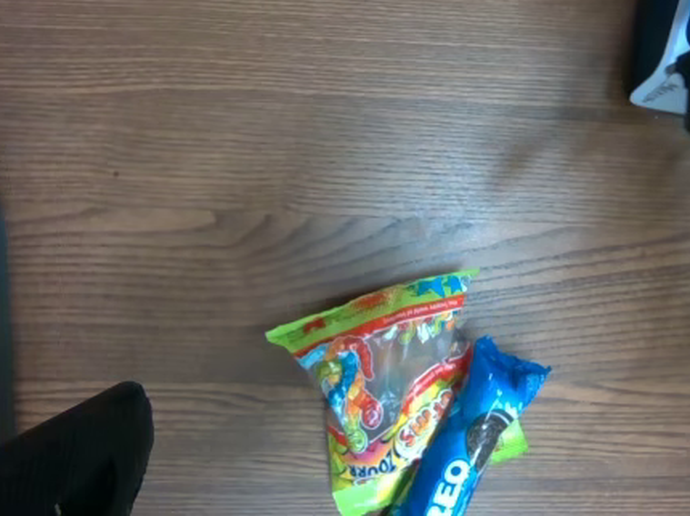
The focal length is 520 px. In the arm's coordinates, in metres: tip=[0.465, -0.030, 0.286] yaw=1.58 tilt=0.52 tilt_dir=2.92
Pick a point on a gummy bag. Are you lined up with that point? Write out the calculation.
Gummy bag: pixel (381, 348)
Where the gripper would land: (368, 299)
Gap right in the picture ≈ 0.009 m
Gap up in the picture ≈ -0.031 m
Picture right, in the arm's axes = (cos(yaw), sin(yaw)) = (cos(1.58), sin(1.58)) = (-0.009, 1.000)
Picture up, in the arm's axes = (-sin(yaw), cos(yaw)) = (-1.000, -0.009)
Move = gap right * picture right + gap up * picture up = 0.009 * (-0.009, 1.000) + (-0.031) * (-1.000, -0.009) = (0.031, 0.009) m
Target = tip + move = (0.465, -0.030) + (0.031, 0.009) = (0.496, -0.021) m
Distance to move = sqrt(0.031^2 + 0.009^2) = 0.032 m
Lined up (within 0.02 m)? 0.032 >= 0.02, so no
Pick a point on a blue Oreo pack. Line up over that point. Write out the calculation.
Blue Oreo pack: pixel (506, 378)
Where the gripper would land: (368, 299)
Gap right in the picture ≈ 0.092 m
Gap up in the picture ≈ -0.053 m
Picture right, in the arm's axes = (cos(yaw), sin(yaw)) = (cos(1.58), sin(1.58)) = (-0.009, 1.000)
Picture up, in the arm's axes = (-sin(yaw), cos(yaw)) = (-1.000, -0.009)
Move = gap right * picture right + gap up * picture up = 0.092 * (-0.009, 1.000) + (-0.053) * (-1.000, -0.009) = (0.052, 0.092) m
Target = tip + move = (0.465, -0.030) + (0.052, 0.092) = (0.517, 0.062) m
Distance to move = sqrt(0.052^2 + 0.092^2) = 0.106 m
Lined up already (within 0.02 m)? 0.106 >= 0.02, so no
